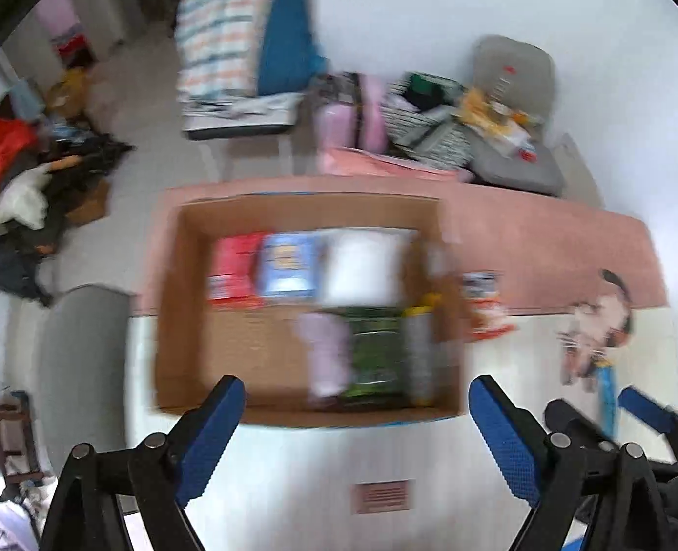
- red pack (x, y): (234, 273)
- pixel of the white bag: (363, 266)
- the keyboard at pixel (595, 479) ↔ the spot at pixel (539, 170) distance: No keyboard visible.
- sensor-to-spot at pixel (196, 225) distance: 37.9 centimetres.
